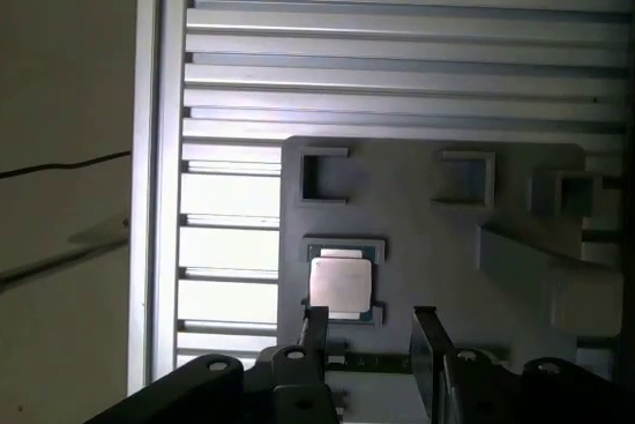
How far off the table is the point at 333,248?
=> Its height is 1.9 cm.
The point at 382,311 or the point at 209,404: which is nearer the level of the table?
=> The point at 382,311 is lower.
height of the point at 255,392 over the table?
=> Its height is 23.1 cm.
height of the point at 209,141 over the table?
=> It's 0.0 cm up.
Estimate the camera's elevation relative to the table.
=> It's 33.4 cm up.
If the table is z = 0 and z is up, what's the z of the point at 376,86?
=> Its height is 0.0 cm.
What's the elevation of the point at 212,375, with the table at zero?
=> It's 23.8 cm up.
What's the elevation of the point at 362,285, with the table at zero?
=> It's 2.1 cm up.
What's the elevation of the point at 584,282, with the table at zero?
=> Its height is 14.5 cm.
